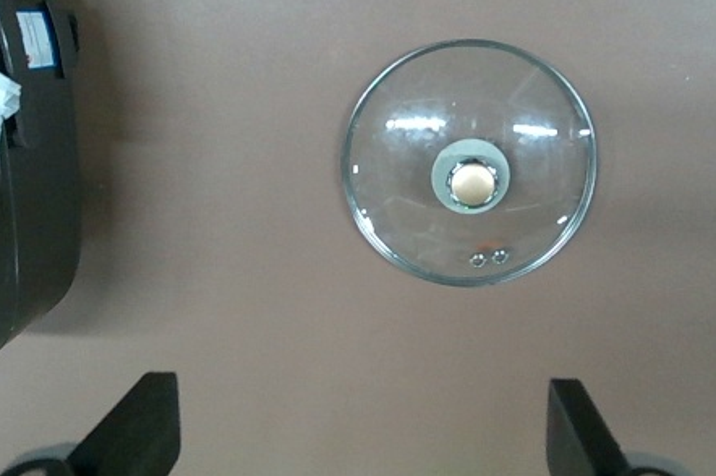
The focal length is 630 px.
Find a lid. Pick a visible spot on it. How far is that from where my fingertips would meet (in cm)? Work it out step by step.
Where the fingertips would meet: at (364, 412), depth ≈ 16.4 cm
Lid: at (468, 161), depth ≈ 55.7 cm
Forward = object depth − fingertip depth = 55.7 − 16.4 = 39.3 cm
Right of the fingertips ≈ 6.8 cm
Down from the fingertips ≈ -7.5 cm
Total distance = √(forward² + right² + down²) = √(39.3² + 6.8² + (-7.5)²) = 40.6 cm
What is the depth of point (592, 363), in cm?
64.4
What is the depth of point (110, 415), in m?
0.127
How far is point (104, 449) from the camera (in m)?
0.115
